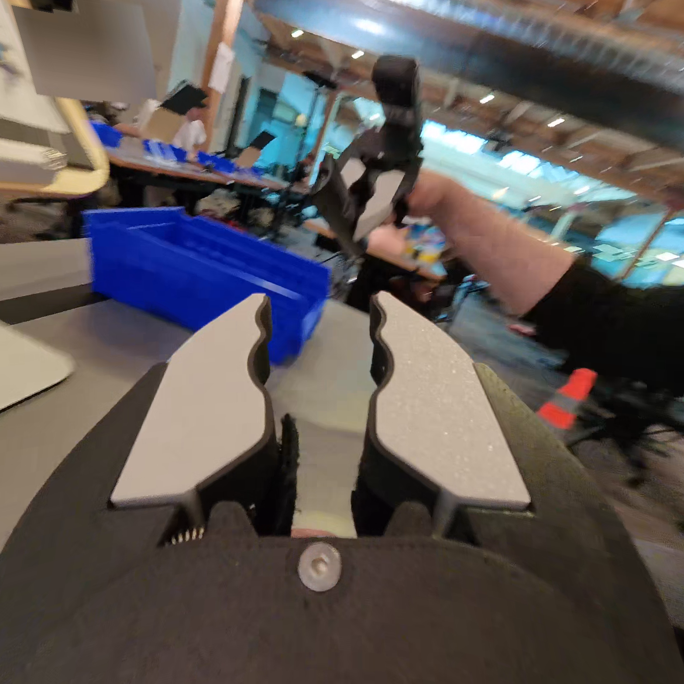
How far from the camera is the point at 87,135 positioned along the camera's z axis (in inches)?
11.24

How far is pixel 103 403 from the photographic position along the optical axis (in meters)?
0.288

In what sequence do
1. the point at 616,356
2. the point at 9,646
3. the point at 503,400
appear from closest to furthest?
the point at 9,646
the point at 503,400
the point at 616,356

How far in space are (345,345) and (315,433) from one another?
0.794ft

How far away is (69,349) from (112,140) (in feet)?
8.103

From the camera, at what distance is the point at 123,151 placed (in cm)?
205.2

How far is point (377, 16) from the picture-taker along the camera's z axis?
136.17 inches

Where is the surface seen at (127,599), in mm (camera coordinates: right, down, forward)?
(-28, 33, 46)

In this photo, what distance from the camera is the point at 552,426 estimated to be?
1397 mm

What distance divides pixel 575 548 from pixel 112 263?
0.486 m

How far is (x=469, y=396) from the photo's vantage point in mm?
84

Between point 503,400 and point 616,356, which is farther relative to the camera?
point 616,356

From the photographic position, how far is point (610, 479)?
232.5cm

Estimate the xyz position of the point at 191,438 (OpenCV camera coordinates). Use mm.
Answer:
(-31, 19, 71)

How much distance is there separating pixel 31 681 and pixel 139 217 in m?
0.558

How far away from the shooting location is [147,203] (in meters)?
2.652

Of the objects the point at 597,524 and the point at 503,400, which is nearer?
the point at 597,524

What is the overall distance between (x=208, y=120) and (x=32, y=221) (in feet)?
7.814

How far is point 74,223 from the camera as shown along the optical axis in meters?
2.089

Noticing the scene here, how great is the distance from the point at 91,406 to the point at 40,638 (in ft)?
0.955

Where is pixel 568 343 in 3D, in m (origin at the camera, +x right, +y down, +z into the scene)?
(0.271, 0.000, 0.447)

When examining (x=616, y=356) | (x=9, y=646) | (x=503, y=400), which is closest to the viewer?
(x=9, y=646)
